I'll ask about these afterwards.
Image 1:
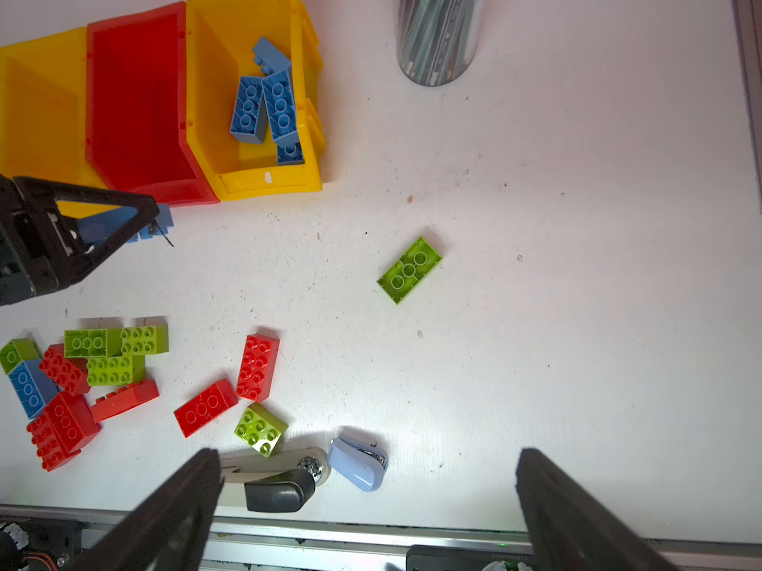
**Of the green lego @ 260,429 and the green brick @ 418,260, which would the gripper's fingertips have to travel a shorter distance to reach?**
The green brick

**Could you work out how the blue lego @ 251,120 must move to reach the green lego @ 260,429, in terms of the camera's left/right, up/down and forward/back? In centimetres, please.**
Right: 1.5cm, down: 31.9cm and back: 1.2cm

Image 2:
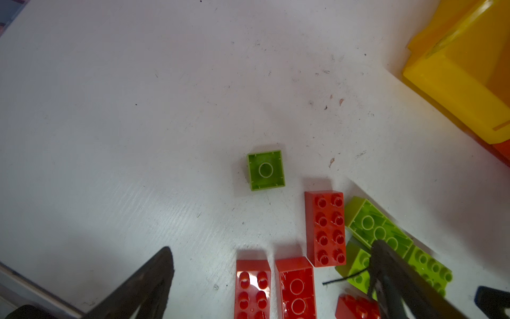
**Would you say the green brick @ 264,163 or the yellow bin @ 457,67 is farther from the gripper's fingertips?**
The yellow bin

